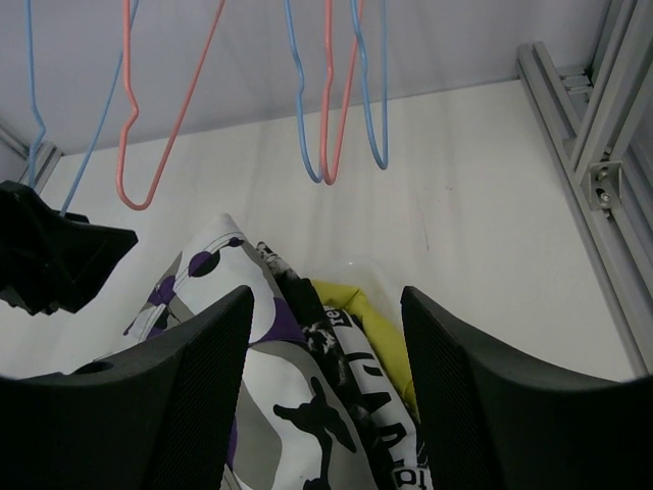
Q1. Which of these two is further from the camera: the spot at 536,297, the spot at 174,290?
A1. The spot at 536,297

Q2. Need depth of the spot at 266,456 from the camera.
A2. ~26.4 cm

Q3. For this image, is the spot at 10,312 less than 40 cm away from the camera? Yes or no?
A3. No

